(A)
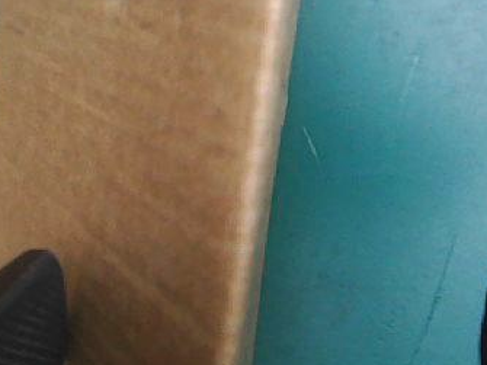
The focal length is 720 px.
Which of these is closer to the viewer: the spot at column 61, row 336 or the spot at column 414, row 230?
the spot at column 61, row 336

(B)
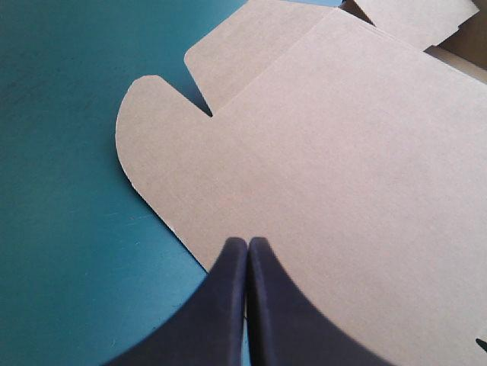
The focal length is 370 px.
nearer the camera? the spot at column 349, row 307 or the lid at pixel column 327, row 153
the spot at column 349, row 307

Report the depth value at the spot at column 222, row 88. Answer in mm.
Estimated at 395 millimetres.

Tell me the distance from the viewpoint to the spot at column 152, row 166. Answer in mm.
366 millimetres from the camera.

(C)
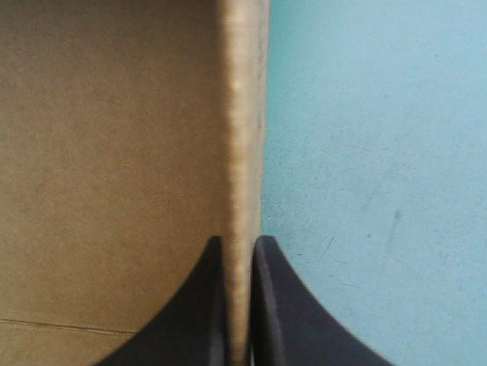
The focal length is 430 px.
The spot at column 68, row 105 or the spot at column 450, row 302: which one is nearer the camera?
Going with the spot at column 68, row 105.

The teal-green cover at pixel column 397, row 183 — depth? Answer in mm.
It's about 472 millimetres away.

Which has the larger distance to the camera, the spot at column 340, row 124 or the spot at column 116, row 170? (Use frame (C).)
The spot at column 340, row 124 is further.

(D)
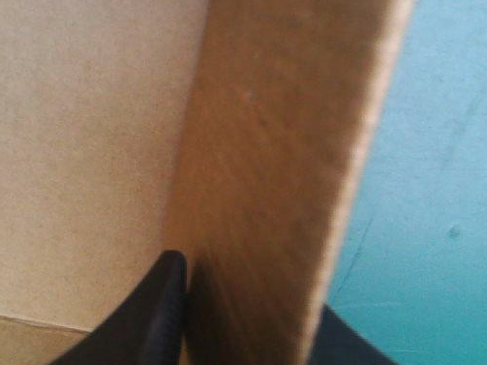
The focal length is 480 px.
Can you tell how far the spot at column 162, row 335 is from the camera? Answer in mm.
The depth is 85 millimetres.

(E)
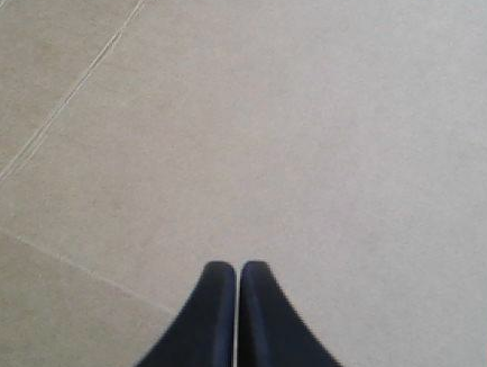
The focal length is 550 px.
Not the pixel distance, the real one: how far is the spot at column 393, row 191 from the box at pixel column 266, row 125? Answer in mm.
It comes to 84 millimetres.

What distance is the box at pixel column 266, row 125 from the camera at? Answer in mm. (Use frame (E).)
Around 339 millimetres.

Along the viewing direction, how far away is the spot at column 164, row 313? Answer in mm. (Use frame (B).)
It's about 283 millimetres away.

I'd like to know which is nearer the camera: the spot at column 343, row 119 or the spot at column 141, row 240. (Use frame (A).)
The spot at column 141, row 240 is closest.

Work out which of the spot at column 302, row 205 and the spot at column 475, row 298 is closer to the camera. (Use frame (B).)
Should be the spot at column 475, row 298.

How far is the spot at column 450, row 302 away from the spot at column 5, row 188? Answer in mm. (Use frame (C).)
Best guess: 396 millimetres.

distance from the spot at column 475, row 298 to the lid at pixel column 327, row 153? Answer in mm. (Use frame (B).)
Close to 154 millimetres.

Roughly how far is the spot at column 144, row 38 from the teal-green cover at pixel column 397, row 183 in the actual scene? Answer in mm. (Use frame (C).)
About 379 millimetres.

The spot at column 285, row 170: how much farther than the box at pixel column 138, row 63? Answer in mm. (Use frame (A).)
87 millimetres farther.

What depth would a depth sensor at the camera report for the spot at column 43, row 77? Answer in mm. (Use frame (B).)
Approximately 443 millimetres.

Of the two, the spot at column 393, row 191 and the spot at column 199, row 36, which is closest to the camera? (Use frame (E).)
the spot at column 393, row 191

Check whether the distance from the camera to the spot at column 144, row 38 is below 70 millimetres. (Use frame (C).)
no

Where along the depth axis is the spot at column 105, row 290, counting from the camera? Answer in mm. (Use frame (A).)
That's 122 millimetres.

